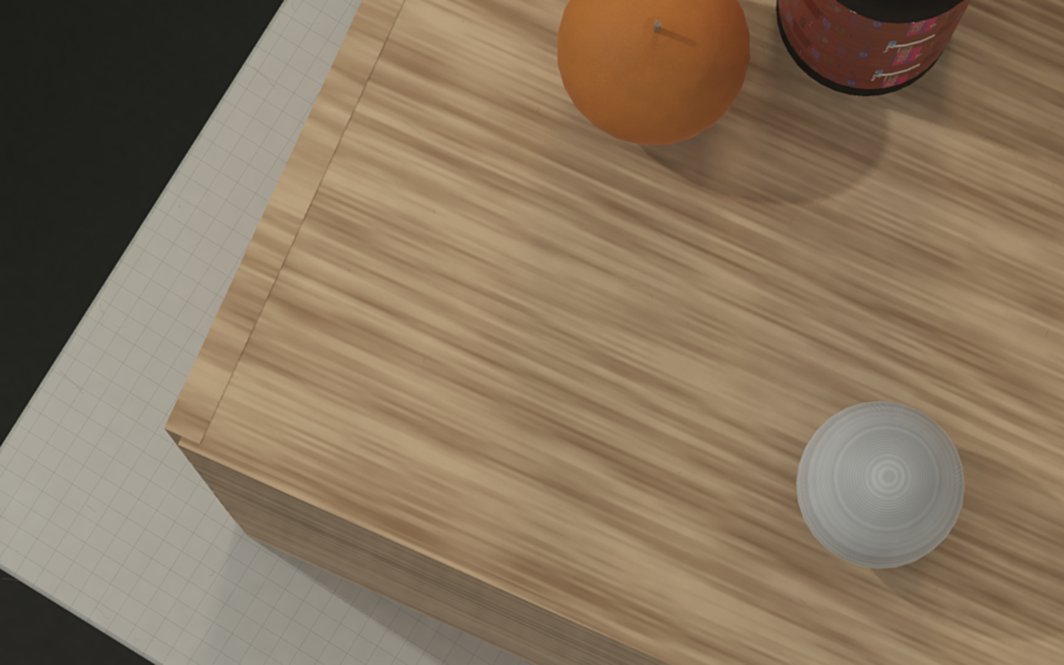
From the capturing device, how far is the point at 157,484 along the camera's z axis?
191.0 centimetres

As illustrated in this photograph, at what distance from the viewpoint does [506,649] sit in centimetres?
188.0

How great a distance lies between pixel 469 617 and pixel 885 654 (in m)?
0.310

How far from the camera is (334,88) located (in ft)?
4.995

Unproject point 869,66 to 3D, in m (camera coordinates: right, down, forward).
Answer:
(0.125, -0.099, 1.469)

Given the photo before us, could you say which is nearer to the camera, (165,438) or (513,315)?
(513,315)

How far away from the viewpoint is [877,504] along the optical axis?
144.2 cm

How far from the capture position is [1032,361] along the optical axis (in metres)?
1.510

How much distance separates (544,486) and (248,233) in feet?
1.509

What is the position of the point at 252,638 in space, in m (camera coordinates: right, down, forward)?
(-0.134, 0.147, 1.900)

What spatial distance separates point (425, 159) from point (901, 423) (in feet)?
0.701

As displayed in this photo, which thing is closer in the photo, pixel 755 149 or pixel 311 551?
pixel 755 149

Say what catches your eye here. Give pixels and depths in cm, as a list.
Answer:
- ball (880, 485): 144.1 cm

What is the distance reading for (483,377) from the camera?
150.8 cm

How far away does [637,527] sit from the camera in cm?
150.1

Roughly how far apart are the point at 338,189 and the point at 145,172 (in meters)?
1.072

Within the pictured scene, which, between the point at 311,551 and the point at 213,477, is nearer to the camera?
the point at 213,477

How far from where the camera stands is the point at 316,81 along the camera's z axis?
6.356 ft
